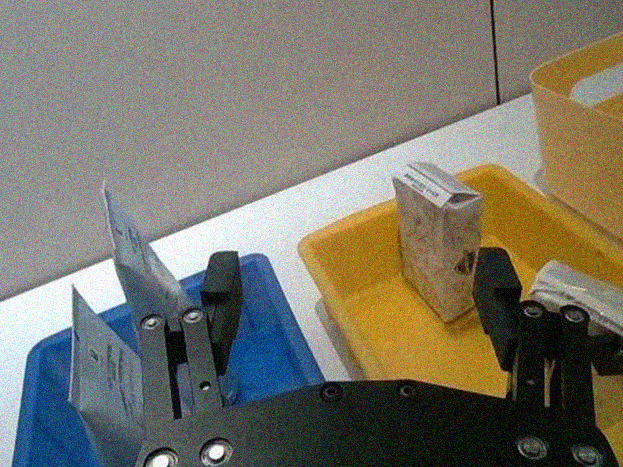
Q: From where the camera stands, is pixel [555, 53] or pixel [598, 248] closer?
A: Pixel [598, 248].
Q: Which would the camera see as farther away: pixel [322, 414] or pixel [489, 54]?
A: Pixel [489, 54].
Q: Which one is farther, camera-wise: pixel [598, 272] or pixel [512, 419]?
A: Pixel [598, 272].
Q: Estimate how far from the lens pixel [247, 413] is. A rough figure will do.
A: 12 centimetres.
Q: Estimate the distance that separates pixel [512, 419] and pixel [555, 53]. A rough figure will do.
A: 71 centimetres.
